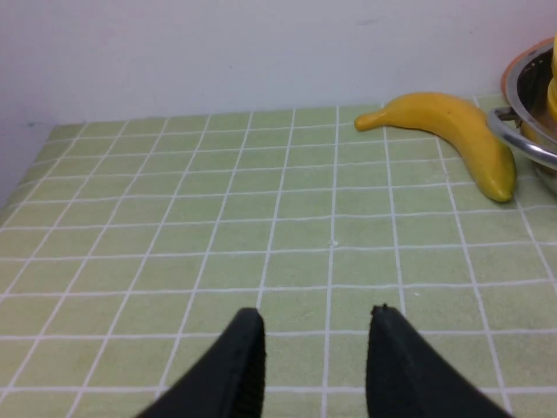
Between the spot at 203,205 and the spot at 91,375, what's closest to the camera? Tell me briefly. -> It's the spot at 91,375.
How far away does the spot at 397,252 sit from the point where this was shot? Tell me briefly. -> I'd estimate 0.371 metres.
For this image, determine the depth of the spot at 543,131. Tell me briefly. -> It's about 0.351 metres away.
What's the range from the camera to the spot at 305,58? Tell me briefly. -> Looks like 0.541 metres.
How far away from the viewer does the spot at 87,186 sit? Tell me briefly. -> It's roughly 0.497 metres from the lens.
